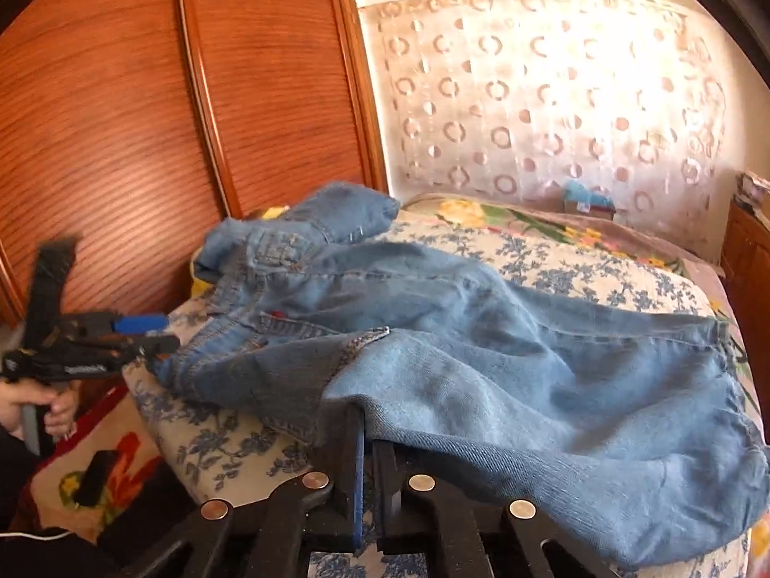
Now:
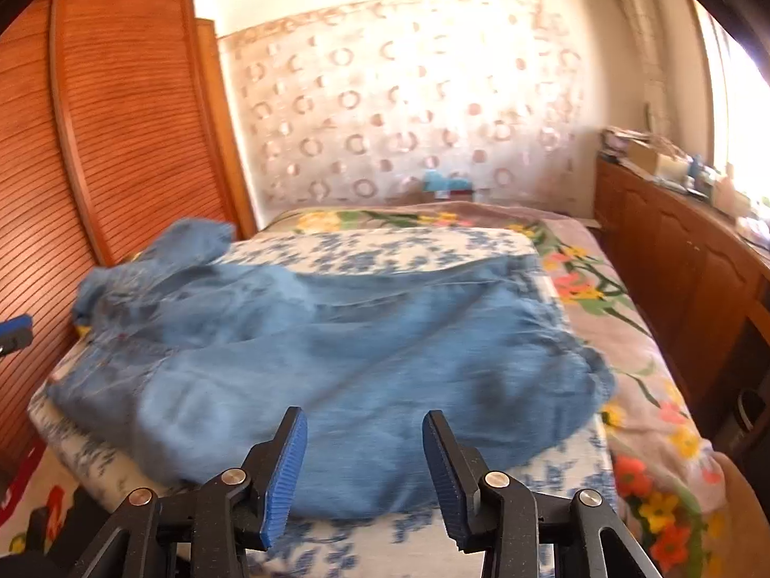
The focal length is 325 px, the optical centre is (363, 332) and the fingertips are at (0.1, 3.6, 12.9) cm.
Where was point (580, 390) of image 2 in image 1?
[762, 488]
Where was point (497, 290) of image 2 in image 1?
[710, 359]
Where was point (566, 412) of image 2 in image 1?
[752, 504]
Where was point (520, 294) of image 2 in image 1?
[723, 367]
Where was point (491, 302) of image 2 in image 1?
[706, 371]
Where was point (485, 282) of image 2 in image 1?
[696, 345]
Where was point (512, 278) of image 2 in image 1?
[717, 347]
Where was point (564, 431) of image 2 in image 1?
[748, 522]
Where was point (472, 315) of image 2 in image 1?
[696, 382]
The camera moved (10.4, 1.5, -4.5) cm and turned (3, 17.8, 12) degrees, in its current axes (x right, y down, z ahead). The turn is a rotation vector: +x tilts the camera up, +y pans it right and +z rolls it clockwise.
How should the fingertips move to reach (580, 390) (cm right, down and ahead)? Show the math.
Same point in image 1: (762, 488)
Lens distortion: too large to triangulate
Estimated depth ≈ 17.0 cm
Right of the camera ≈ 13.7 cm
Down from the camera ≈ 3.7 cm
From the fingertips = (right, down, depth) − fingertips = (13.7, 3.7, 17.0) − (0.1, 3.6, 12.9) = (13.6, 0.1, 4.1) cm
Would the fingertips close on that exact spot? no
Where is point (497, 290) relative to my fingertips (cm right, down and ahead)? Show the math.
Same point in image 1: (710, 359)
Lens distortion: too large to triangulate
Estimated depth ≈ 27.5 cm
Right of the camera ≈ 12.2 cm
Down from the camera ≈ -3.7 cm
From the fingertips = (right, down, depth) − fingertips = (12.2, -3.7, 27.5) − (0.1, 3.6, 12.9) = (12.1, -7.3, 14.6) cm
Would the fingertips close on that exact spot? no
